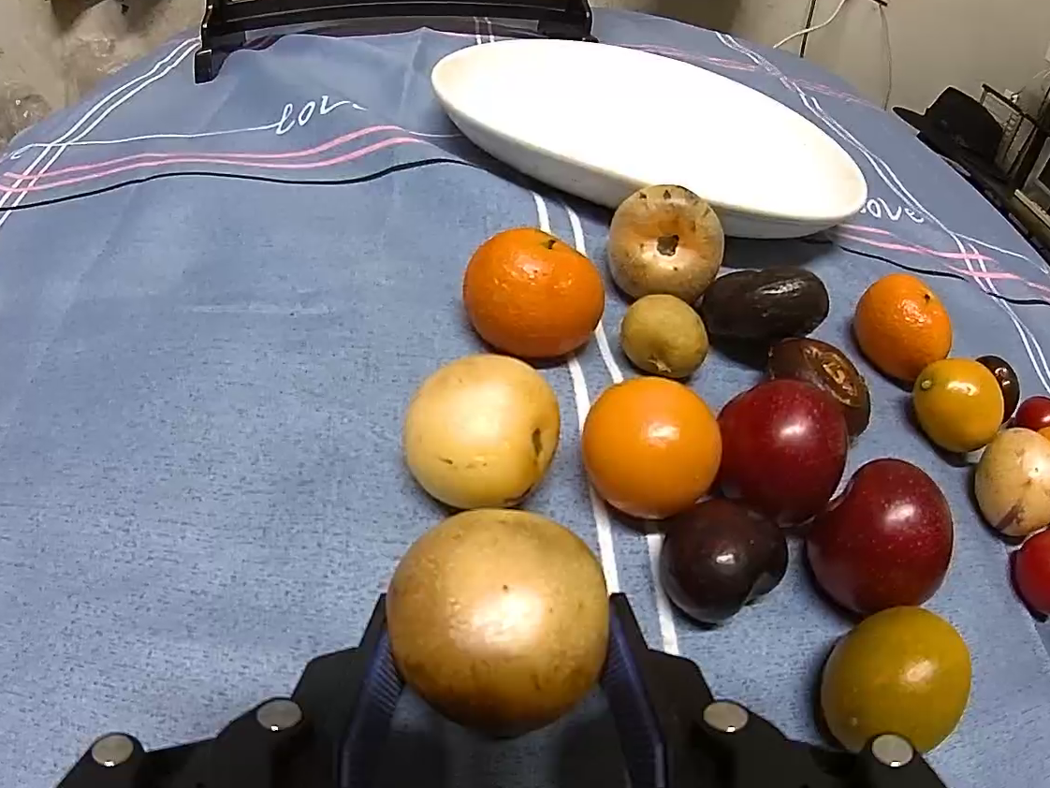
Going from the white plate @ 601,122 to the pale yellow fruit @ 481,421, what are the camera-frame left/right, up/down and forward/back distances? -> 66 mm to the left, then 197 mm down, then 177 mm back.
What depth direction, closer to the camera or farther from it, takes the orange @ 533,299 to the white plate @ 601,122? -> Farther.
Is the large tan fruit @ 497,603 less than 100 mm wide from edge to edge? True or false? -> True.
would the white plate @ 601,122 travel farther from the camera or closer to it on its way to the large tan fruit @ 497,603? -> Closer.
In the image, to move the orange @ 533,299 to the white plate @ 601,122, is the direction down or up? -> Up.
